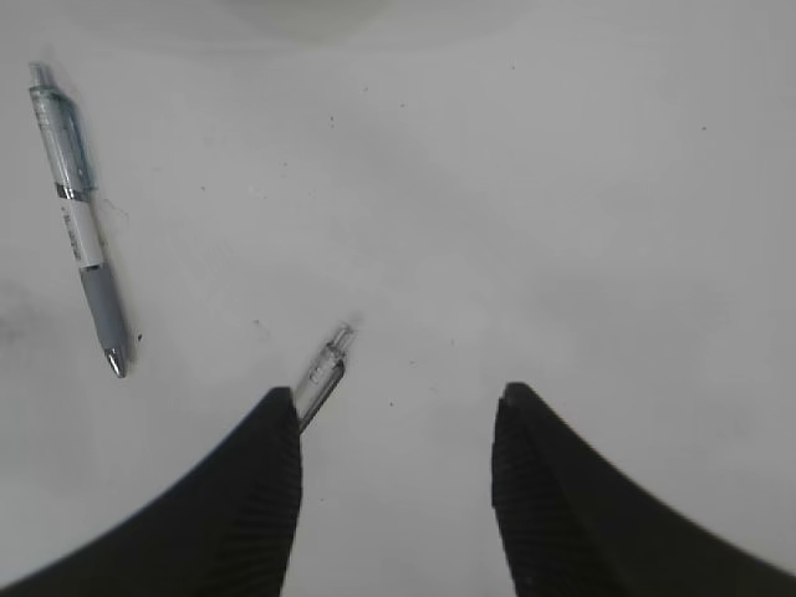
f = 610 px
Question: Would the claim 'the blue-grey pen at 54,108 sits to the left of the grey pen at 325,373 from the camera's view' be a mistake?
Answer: no

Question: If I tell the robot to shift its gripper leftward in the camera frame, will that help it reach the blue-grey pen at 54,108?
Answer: yes

